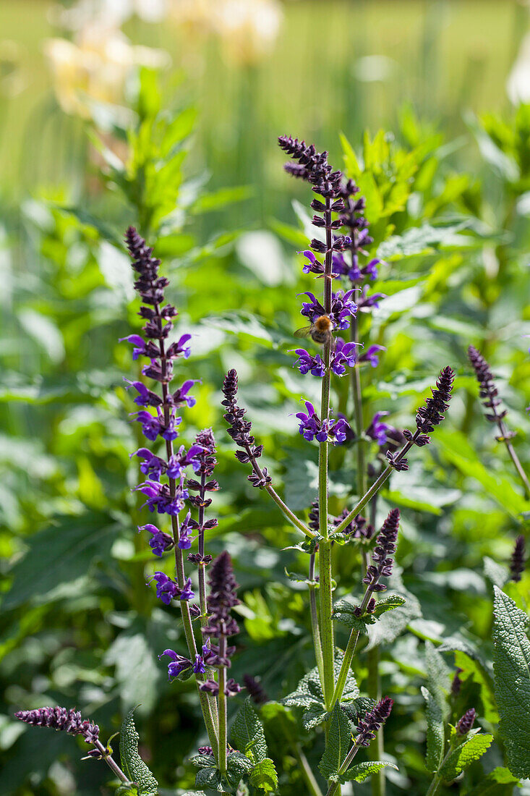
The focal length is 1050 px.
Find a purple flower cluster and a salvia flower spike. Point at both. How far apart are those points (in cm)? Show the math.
Purple flower cluster: at (220, 622), depth ≈ 42.9 cm
Salvia flower spike: at (172, 462), depth ≈ 44.5 cm
Offset in the image plane ≈ 6.8 cm
Depth offset = 44.5 - 42.9 = 1.6 cm
Distance = √(offset in the image plane² + depth offset²) = √(6.8² + 1.6²) = 7.0 cm
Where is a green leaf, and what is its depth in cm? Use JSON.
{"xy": [424, 241], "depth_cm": 61.1}
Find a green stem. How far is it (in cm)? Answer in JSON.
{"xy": [322, 480], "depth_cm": 46.0}
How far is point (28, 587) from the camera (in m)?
0.656
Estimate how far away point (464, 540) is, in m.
0.793
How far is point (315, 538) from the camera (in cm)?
46.2
